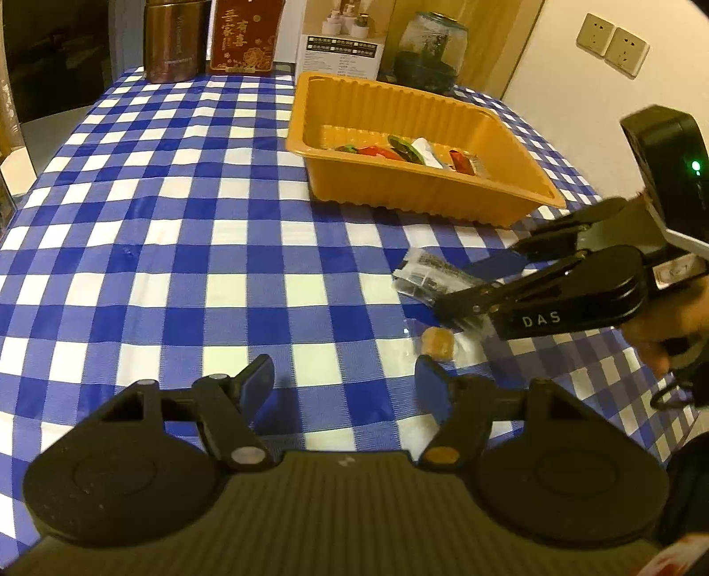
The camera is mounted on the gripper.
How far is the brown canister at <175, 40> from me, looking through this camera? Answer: about 35.4 cm
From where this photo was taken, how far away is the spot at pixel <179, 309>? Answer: about 19.6 cm
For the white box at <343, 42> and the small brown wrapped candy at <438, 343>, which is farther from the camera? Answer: the white box
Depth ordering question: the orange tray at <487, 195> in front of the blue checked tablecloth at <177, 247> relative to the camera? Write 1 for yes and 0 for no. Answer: 0
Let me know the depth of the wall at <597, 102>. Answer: about 43.4 cm
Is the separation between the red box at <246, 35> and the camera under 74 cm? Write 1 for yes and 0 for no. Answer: 1
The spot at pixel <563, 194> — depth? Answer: about 43.7 cm
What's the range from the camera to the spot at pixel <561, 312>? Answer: about 12.8 cm
